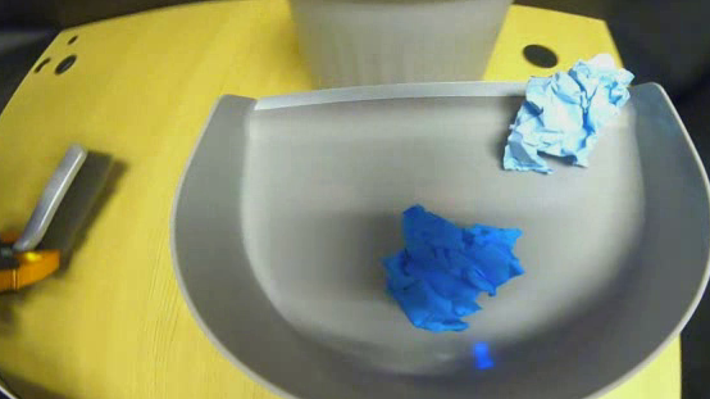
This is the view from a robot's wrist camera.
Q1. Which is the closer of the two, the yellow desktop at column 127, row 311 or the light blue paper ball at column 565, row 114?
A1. the light blue paper ball

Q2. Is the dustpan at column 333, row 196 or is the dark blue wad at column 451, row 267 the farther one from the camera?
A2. the dustpan

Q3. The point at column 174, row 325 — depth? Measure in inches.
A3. 13.5in

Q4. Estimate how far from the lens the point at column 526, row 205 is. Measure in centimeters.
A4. 15.8cm

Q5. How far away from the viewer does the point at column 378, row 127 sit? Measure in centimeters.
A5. 18.1cm

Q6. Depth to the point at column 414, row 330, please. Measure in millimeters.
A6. 148mm

